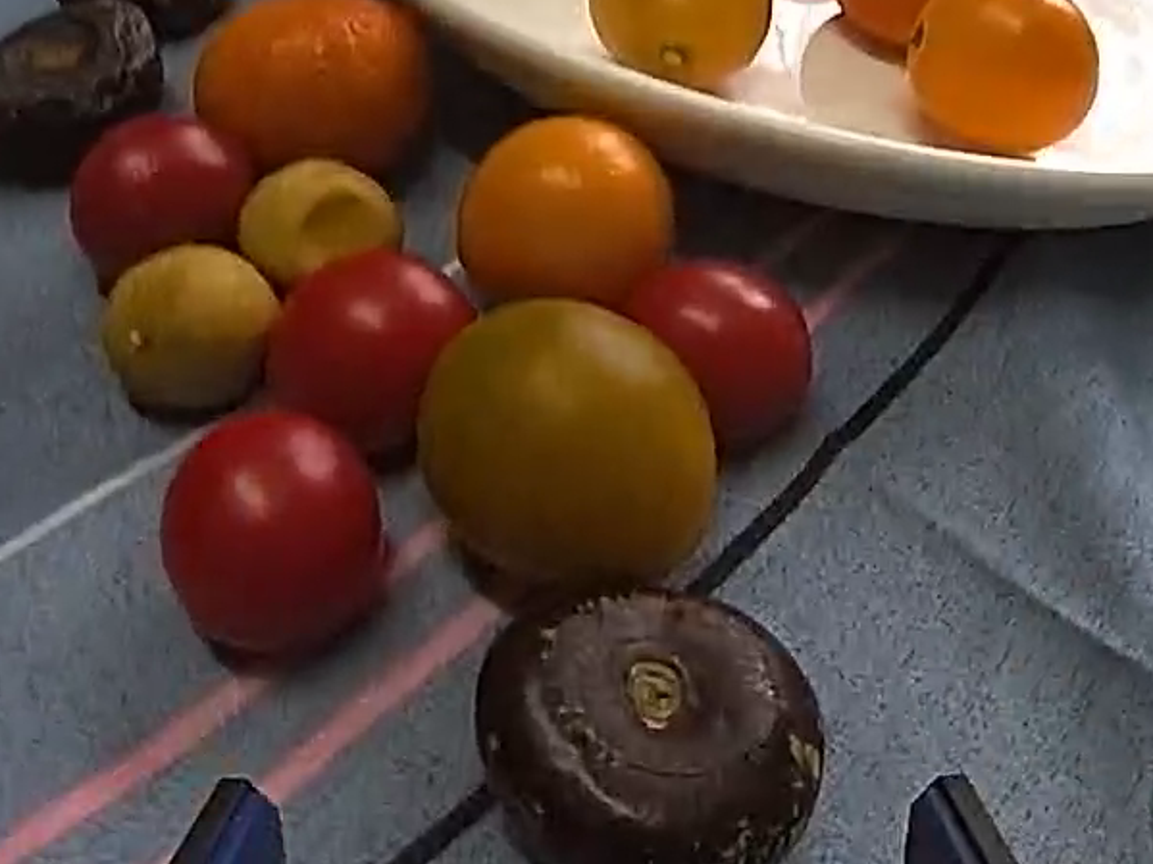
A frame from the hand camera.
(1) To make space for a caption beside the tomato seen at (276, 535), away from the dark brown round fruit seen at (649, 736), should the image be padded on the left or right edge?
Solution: Left.
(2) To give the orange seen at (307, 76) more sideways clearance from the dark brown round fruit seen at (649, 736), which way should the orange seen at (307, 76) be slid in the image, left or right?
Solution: Left.
